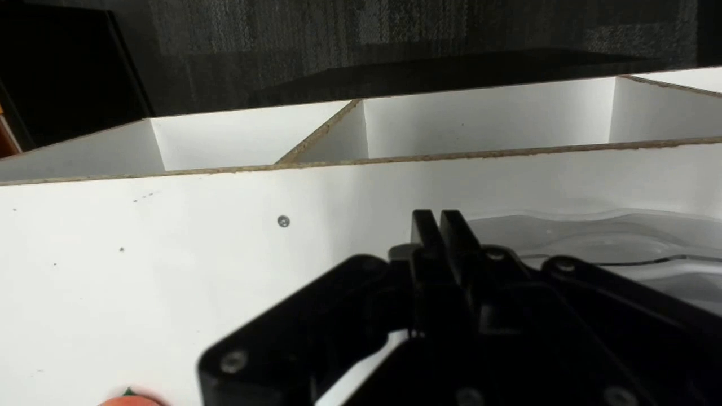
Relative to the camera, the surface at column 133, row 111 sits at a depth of 105 centimetres.
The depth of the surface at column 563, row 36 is 88 centimetres.
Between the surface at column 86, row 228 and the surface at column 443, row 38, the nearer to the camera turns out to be the surface at column 86, row 228.
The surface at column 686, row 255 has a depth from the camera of 21 centimetres.
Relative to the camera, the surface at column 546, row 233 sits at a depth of 22 centimetres.
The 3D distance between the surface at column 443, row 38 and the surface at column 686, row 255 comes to 81 centimetres.
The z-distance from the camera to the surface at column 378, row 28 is 93 centimetres.
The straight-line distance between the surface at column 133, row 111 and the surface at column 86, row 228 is 90 centimetres.
